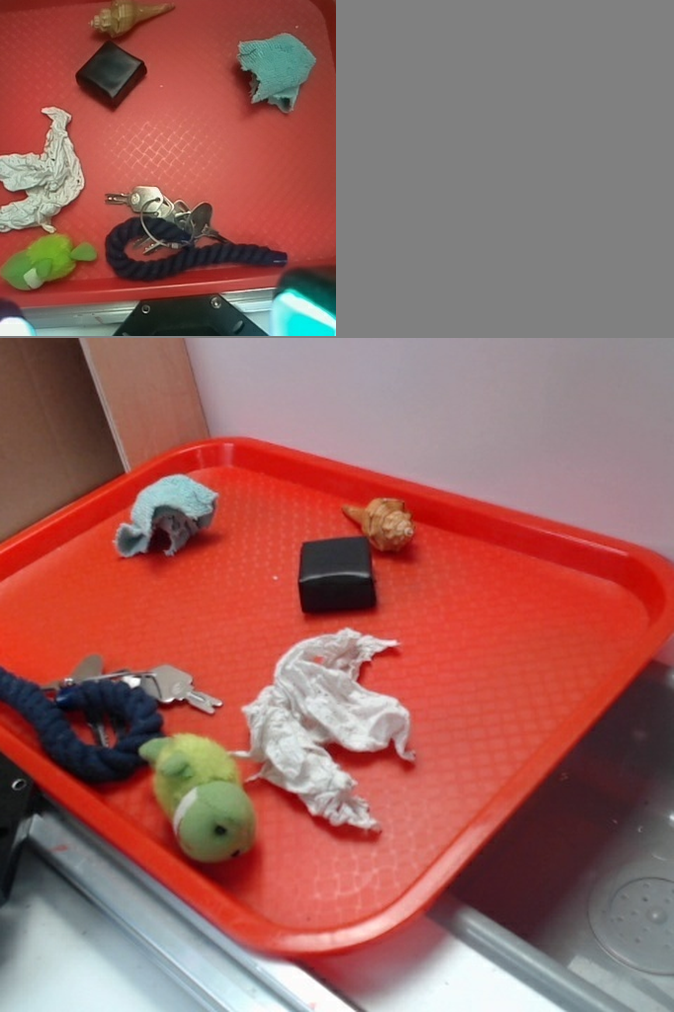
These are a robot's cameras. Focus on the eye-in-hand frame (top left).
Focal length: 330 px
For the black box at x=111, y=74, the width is 4.3 cm.
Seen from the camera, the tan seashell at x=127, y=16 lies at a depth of 28.7 cm.
